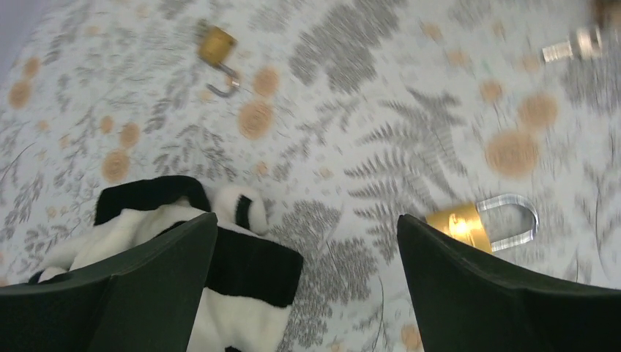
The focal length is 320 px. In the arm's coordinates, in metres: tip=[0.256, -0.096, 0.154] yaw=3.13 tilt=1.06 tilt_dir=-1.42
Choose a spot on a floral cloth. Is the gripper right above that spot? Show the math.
Floral cloth: at (400, 113)
Where the gripper would land: (354, 224)
Offset right in the image ≈ 0.044 m
Offset up in the image ≈ 0.101 m
Image right, in the arm's axes = (cos(yaw), sin(yaw)) = (cos(3.13), sin(3.13)) = (-1.000, 0.012)
Image up, in the arm's axes = (-sin(yaw), cos(yaw)) = (-0.012, -1.000)
Move = offset right * image right + offset up * image up = 0.044 * (-1.000, 0.012) + 0.101 * (-0.012, -1.000) = (-0.045, -0.100) m
Goal = tip + move = (0.256, -0.096) + (-0.045, -0.100) = (0.211, -0.196) m
Distance to move = sqrt((-0.045)^2 + (-0.100)^2) = 0.110 m
Lined up (within 0.02 m)? 0.110 >= 0.02, so no
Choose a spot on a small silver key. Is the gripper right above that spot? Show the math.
Small silver key: at (581, 47)
Where the gripper would land: (354, 224)
Offset right in the image ≈ 0.188 m
Offset up in the image ≈ 0.141 m
Image right, in the arm's axes = (cos(yaw), sin(yaw)) = (cos(3.13), sin(3.13)) = (-1.000, 0.012)
Image up, in the arm's axes = (-sin(yaw), cos(yaw)) = (-0.012, -1.000)
Move = offset right * image right + offset up * image up = 0.188 * (-1.000, 0.012) + 0.141 * (-0.012, -1.000) = (-0.190, -0.139) m
Goal = tip + move = (0.256, -0.096) + (-0.190, -0.139) = (0.066, -0.235) m
Distance to move = sqrt((-0.190)^2 + (-0.139)^2) = 0.235 m
Lined up (within 0.02 m)? 0.235 >= 0.02, so no
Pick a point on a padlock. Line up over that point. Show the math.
Padlock: at (455, 221)
Where the gripper would land: (354, 224)
Offset right in the image ≈ 0.082 m
Offset up in the image ≈ 0.001 m
Image right, in the arm's axes = (cos(yaw), sin(yaw)) = (cos(3.13), sin(3.13)) = (-1.000, 0.012)
Image up, in the arm's axes = (-sin(yaw), cos(yaw)) = (-0.012, -1.000)
Move = offset right * image right + offset up * image up = 0.082 * (-1.000, 0.012) + 0.001 * (-0.012, -1.000) = (-0.082, 0.000) m
Goal = tip + move = (0.256, -0.096) + (-0.082, 0.000) = (0.174, -0.096) m
Distance to move = sqrt((-0.082)^2 + 0.000^2) = 0.082 m
Lined up to begin with (within 0.02 m)? 0.082 >= 0.02, so no
